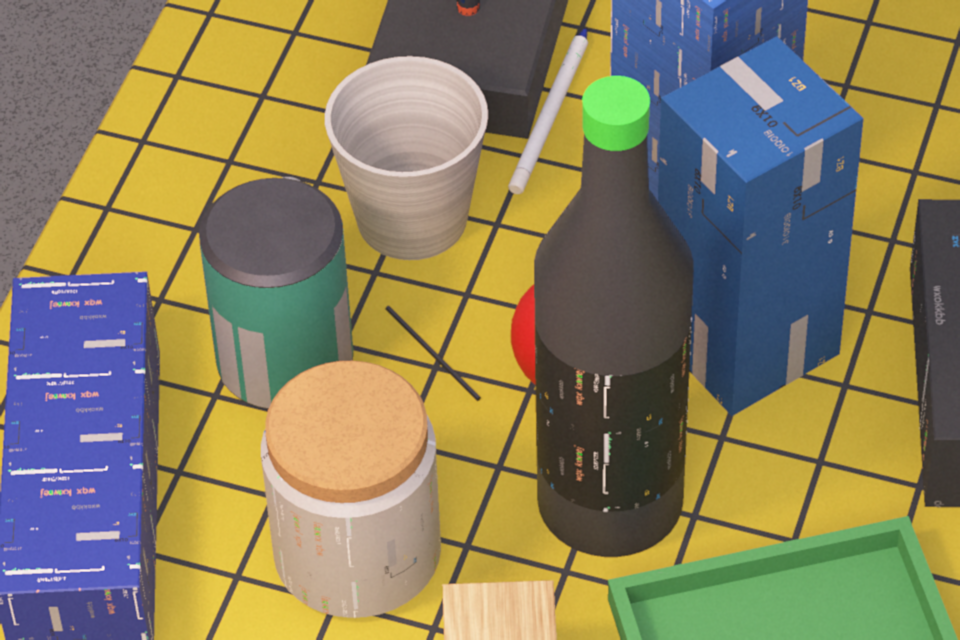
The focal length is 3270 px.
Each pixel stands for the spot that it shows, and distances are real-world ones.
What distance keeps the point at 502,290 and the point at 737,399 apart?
152 mm

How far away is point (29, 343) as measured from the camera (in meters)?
1.676

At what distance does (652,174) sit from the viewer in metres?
1.781

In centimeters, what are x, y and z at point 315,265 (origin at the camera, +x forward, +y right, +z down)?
(165.5, -8.3, -2.8)

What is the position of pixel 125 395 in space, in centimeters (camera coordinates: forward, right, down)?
(165.3, -17.9, 3.8)

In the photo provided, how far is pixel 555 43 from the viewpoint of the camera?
1.895 meters

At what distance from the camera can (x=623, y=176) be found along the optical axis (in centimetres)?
147.8

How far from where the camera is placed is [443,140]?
1.808 meters

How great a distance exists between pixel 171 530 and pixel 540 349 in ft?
0.781

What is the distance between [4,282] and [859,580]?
4.249 feet

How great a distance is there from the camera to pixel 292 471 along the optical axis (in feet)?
5.151

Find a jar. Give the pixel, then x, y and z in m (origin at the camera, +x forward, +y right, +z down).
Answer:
[351, 489], at (1.564, -0.062, 0.081)

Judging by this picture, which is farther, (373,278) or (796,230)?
(373,278)

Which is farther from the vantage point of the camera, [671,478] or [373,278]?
[373,278]

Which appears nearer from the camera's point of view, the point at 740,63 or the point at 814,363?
the point at 740,63

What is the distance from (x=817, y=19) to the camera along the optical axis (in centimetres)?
190.8

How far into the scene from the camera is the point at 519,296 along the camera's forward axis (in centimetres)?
178.0

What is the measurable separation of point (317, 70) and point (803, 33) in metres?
0.316
